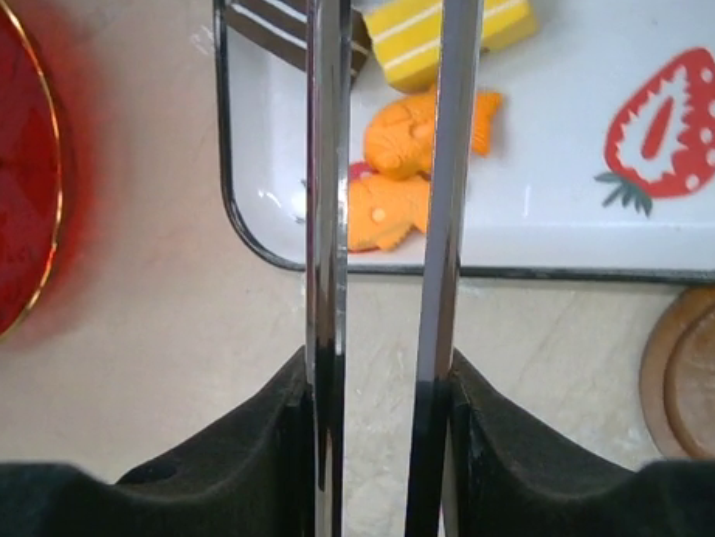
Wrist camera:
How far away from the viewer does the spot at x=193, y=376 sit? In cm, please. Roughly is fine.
35 centimetres

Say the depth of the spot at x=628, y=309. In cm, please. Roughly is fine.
26 centimetres

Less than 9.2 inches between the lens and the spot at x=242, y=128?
nope

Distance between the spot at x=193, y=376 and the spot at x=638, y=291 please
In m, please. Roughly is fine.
0.24 metres

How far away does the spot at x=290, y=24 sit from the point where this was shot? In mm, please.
274 millimetres

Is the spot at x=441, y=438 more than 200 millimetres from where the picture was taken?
nope

